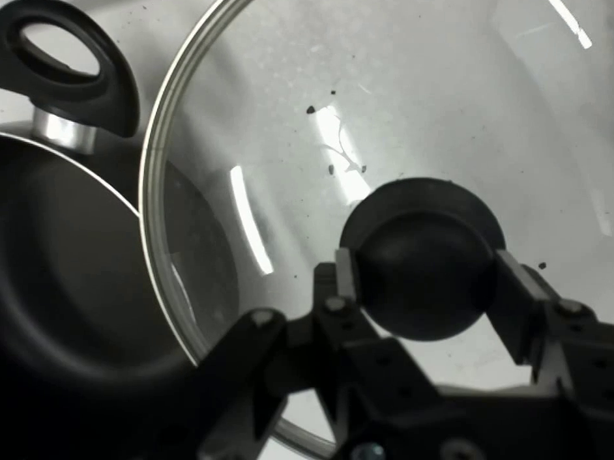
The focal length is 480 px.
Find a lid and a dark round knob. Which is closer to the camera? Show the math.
Lid: at (557, 99), depth ≈ 30.5 cm
Dark round knob: at (422, 234), depth ≈ 15.7 cm
Comparison: 15.7 < 30.5
Closer to the camera: dark round knob
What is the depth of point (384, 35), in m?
0.31
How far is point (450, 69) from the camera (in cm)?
30.9
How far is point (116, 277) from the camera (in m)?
0.40
